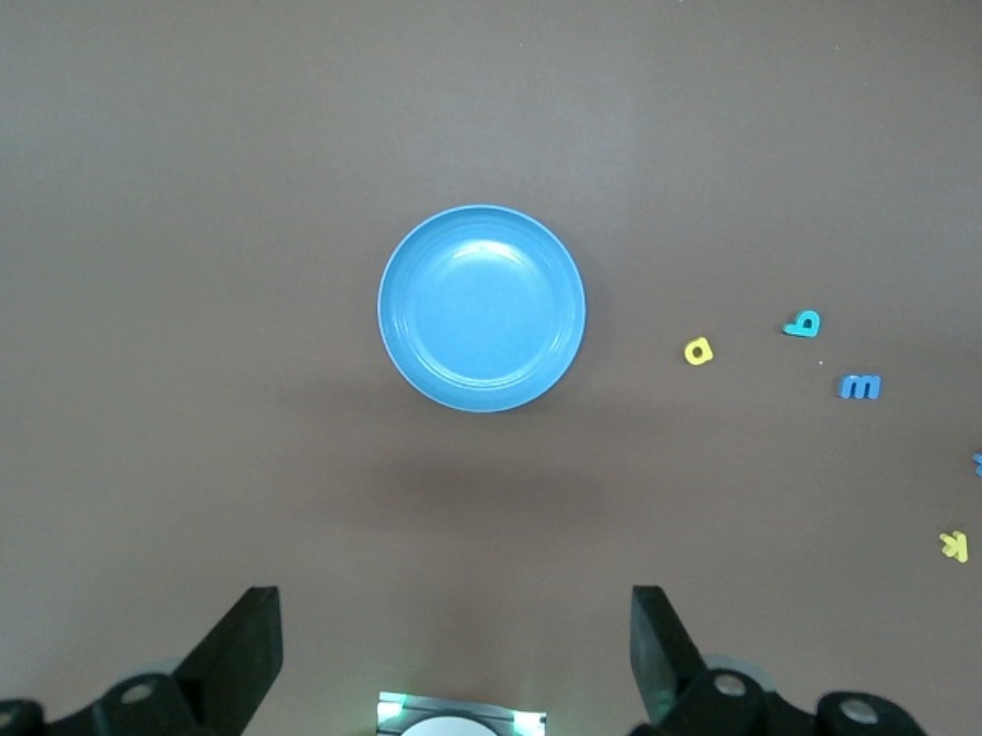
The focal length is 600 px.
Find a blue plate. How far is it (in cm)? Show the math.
Location: (482, 302)
Endpoints: (470, 205), (493, 409)
Span in pixels = √((493 − 470)² + (409 − 205)²) = 205 px
Actual span ≈ 19.6 cm
Depth = focal length × actual span ÷ span in pixels = 600 × 19.6 ÷ 205 = 57.4 cm
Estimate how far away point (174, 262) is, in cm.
59.0
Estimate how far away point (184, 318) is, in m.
0.601
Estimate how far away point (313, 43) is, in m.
0.546
